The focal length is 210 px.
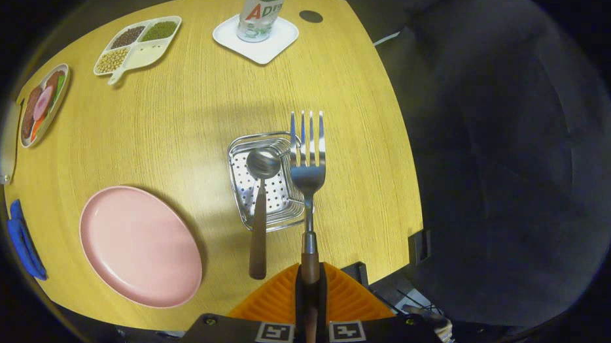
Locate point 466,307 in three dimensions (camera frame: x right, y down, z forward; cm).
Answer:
(54.6, 52.0, 41.7)

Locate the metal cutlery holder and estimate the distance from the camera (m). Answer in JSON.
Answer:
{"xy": [273, 217], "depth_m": 0.294}

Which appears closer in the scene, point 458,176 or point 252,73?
point 252,73

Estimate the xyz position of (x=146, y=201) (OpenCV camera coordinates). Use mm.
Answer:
(-210, 41, 223)

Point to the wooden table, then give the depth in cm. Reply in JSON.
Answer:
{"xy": [197, 102], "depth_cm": 27.5}

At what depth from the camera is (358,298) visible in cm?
8.7

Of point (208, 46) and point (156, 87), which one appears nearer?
point (156, 87)

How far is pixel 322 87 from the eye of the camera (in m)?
0.35

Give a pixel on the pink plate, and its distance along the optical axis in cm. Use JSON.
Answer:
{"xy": [139, 245], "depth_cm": 21.5}

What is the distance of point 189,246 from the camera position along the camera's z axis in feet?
0.77

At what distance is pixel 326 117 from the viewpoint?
0.34 m

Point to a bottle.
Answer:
(263, 0)

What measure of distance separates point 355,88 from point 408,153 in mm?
182

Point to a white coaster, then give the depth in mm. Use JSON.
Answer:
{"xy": [263, 51], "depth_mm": 311}

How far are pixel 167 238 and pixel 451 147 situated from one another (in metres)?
0.69

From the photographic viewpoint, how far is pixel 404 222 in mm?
380

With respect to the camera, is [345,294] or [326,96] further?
[326,96]

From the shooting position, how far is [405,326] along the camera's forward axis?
2.07 inches

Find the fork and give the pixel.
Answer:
(309, 162)

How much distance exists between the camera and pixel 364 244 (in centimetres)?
34.1

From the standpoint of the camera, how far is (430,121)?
0.56m

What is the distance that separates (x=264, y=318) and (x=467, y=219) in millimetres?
613

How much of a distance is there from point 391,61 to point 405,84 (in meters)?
0.11
